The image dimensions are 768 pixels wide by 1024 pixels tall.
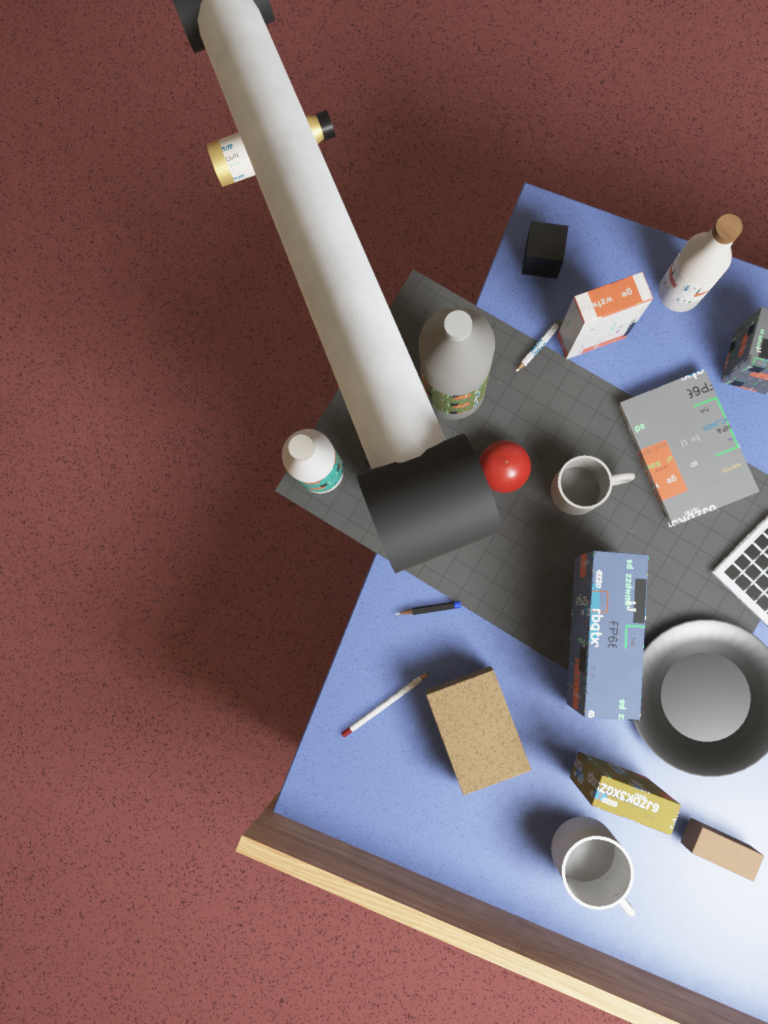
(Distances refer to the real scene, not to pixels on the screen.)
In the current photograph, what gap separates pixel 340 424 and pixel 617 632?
47.5 cm

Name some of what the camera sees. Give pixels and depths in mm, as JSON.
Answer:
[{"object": "box", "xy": [477, 730], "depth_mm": 1242}, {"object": "pencil", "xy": [540, 343], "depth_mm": 1359}]

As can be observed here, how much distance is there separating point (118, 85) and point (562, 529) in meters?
1.432

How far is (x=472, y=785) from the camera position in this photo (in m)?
1.235

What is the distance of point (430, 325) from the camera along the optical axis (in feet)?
3.683

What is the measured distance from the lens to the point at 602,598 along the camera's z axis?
1170mm

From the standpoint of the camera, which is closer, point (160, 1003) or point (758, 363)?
point (758, 363)

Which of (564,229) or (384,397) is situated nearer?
(384,397)

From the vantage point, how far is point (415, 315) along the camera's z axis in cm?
138.1

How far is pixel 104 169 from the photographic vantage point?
6.779 ft

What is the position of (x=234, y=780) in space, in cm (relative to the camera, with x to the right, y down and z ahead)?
(-29.2, 52.5, 192.8)

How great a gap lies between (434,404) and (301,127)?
1.966 ft

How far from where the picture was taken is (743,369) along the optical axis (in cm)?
127.1

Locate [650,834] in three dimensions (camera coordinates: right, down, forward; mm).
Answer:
(351, 425, 1299)

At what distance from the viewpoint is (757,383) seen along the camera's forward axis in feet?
4.298

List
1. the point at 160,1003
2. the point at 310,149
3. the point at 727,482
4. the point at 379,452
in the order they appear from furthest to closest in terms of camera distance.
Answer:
the point at 160,1003 > the point at 727,482 > the point at 310,149 > the point at 379,452

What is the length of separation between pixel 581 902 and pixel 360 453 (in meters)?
0.639

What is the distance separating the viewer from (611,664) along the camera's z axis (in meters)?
1.162
